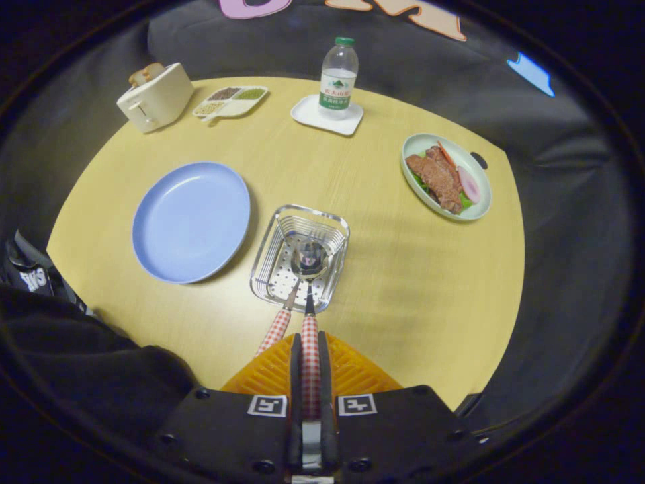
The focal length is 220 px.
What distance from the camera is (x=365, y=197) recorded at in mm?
327

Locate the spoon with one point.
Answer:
(309, 295)

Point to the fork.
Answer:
(281, 322)

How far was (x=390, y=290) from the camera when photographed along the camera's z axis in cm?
28.4

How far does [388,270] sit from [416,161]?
21.5 centimetres

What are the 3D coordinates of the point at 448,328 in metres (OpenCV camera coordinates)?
(0.193, 0.146, 0.270)

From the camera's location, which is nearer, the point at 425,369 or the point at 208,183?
the point at 425,369

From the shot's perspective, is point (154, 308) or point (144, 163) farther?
point (144, 163)

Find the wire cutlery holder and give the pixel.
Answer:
(299, 257)

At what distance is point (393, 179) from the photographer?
1.122ft

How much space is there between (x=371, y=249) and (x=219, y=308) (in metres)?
0.23

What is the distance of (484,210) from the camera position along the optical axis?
1.008 ft

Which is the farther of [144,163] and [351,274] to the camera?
[144,163]

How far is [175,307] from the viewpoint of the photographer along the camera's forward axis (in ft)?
0.84

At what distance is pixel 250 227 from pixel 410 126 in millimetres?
414

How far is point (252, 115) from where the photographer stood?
375 mm

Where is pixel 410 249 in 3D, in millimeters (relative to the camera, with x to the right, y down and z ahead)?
(128, 11, 305)

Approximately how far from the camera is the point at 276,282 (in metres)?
0.26

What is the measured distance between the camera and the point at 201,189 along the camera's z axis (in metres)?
0.30

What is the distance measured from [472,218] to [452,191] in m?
0.07
